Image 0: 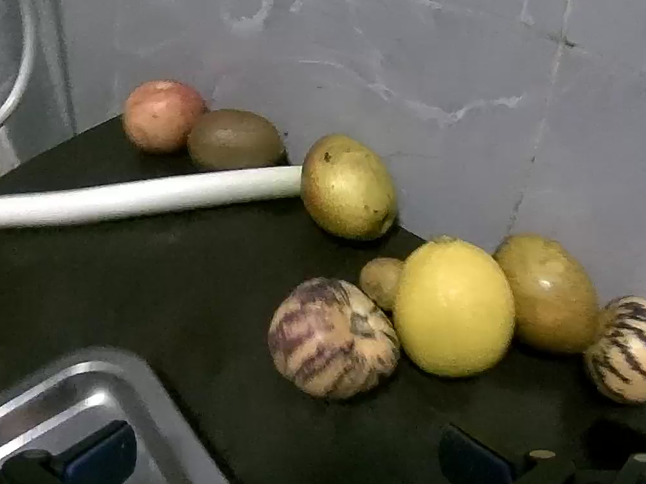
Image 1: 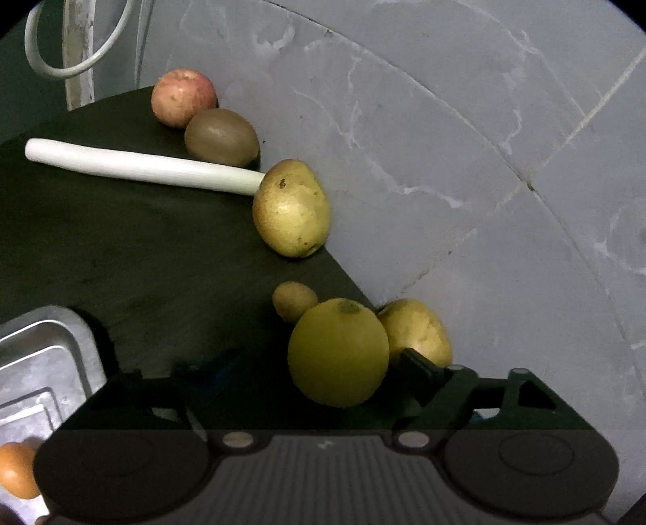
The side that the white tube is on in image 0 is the left.
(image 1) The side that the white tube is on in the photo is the left.
